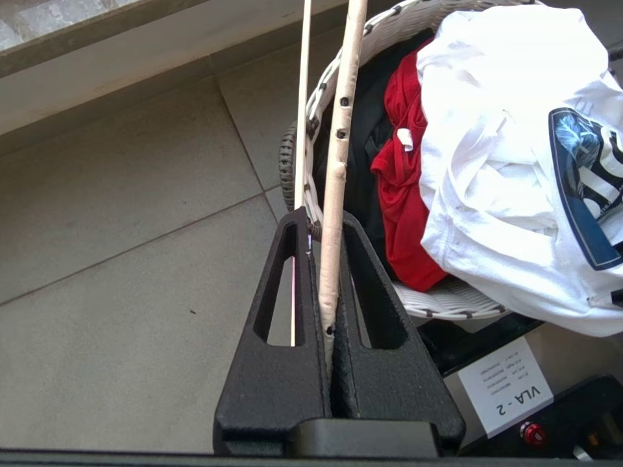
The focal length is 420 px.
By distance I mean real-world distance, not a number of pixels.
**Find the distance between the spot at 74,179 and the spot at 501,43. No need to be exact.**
67 centimeters

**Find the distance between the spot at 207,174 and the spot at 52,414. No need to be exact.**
49 centimeters

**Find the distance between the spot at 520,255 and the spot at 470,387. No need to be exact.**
22 centimeters

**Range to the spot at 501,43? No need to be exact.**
39 centimeters

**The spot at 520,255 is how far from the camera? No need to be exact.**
41 centimeters

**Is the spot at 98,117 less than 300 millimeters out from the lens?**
No

